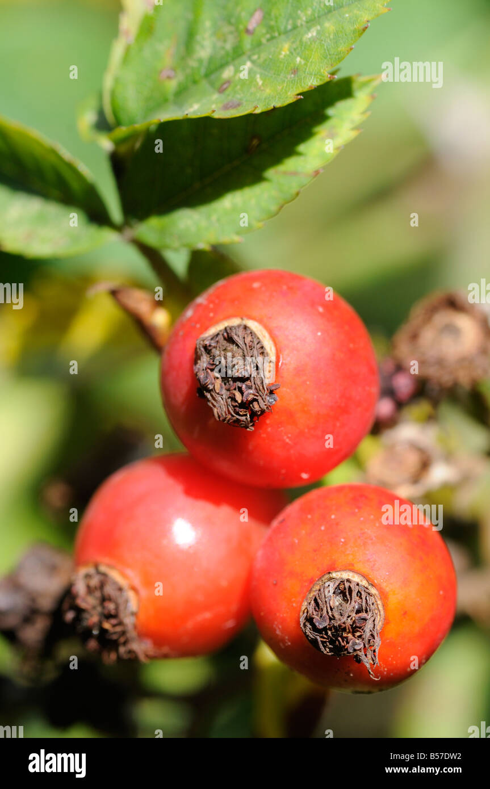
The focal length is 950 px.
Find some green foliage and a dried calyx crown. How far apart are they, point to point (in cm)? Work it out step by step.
Green foliage: pixel (233, 167), depth ≈ 6.6 cm
Dried calyx crown: pixel (237, 370), depth ≈ 5.8 cm
Difference in the image plane ≈ 1.4 cm
Depth difference = 6.6 - 5.8 = 0.8 cm
Distance = sqrt(difference in the image plane^2 + depth difference^2) = sqrt(1.4^2 + 0.8^2) = 1.6 cm
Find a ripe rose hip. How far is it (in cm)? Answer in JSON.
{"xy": [170, 555], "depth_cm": 6.4}
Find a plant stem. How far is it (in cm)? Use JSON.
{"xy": [166, 279], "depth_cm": 7.3}
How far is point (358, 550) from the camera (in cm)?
5.9
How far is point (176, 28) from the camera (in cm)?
6.5
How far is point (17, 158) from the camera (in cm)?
6.9
